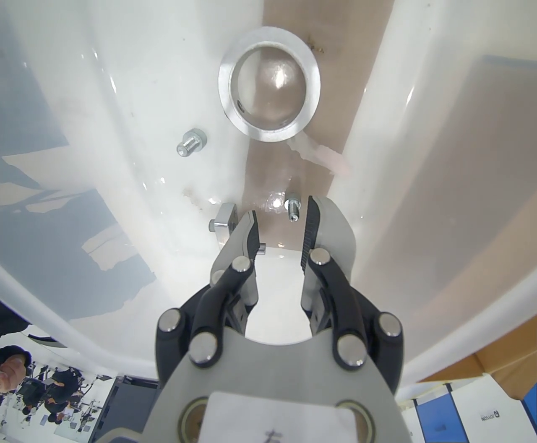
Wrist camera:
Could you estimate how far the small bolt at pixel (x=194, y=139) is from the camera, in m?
Measured from the camera, the small bolt at pixel (x=194, y=139) is 0.120 meters away.

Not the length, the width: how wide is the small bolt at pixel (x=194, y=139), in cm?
The span of the small bolt at pixel (x=194, y=139) from edge to edge is 1.3 centimeters.

